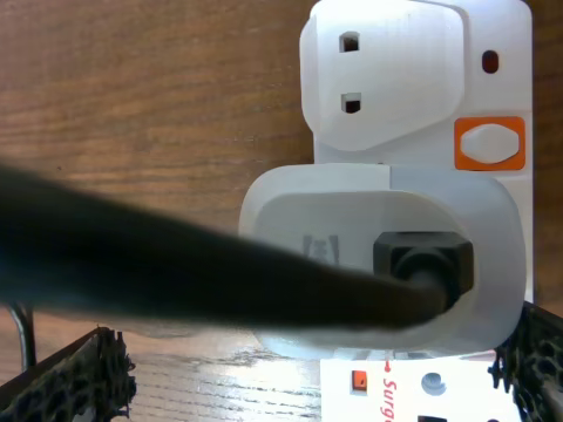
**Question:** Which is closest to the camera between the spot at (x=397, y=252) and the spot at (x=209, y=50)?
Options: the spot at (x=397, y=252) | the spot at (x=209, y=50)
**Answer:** the spot at (x=397, y=252)

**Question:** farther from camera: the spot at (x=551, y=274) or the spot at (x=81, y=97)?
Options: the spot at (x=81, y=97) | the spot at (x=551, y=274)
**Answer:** the spot at (x=81, y=97)

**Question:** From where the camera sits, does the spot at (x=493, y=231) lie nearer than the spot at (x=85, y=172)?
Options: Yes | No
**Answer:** Yes

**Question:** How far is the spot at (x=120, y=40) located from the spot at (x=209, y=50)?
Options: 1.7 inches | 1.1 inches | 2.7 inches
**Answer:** 1.7 inches

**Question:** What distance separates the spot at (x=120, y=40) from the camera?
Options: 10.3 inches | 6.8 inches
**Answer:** 6.8 inches

